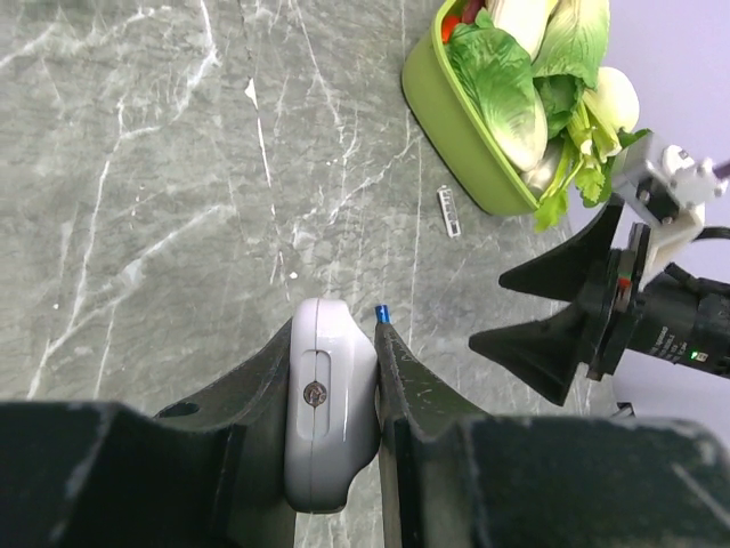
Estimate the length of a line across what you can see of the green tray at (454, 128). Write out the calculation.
Actual size ≈ 22.5 cm
Opposite edges: (429, 32), (493, 214)
Size in the image = √((493 - 429)² + (214 - 32)²) = 193 px
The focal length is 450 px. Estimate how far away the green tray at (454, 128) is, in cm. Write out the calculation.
Depth = focal length · actual size / size in the image = 450 · 22.5 / 193 = 52.5 cm
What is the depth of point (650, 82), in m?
0.708
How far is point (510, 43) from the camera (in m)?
0.434
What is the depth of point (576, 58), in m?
0.473
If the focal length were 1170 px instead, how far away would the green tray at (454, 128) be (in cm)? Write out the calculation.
Depth = focal length · actual size / size in the image = 1170 · 22.5 / 193 = 136.4 cm
